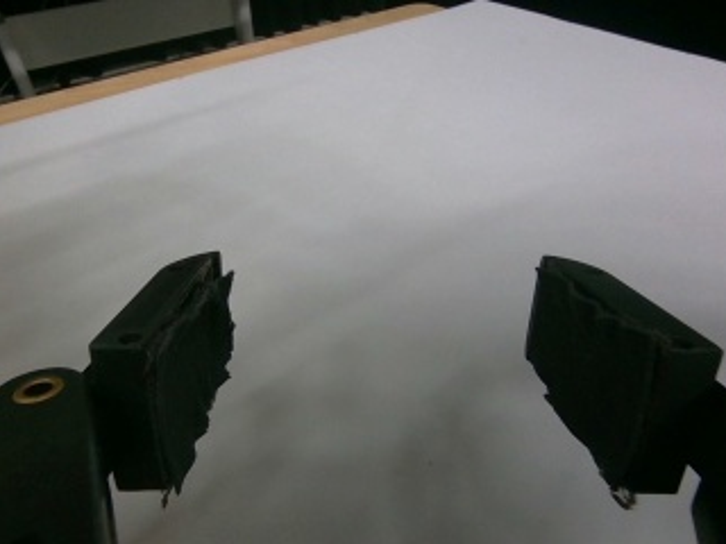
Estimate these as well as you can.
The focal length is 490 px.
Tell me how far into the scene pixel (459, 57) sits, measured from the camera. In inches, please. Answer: 18.7 in.
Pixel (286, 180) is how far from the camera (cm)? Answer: It's 31.0 cm away.
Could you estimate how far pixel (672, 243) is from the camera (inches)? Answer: I'd say 10.7 in.
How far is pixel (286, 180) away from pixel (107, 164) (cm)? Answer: Best guess: 12.4 cm.
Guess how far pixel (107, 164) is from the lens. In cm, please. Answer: Somewhere near 31.9 cm.
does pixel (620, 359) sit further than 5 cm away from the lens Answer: Yes
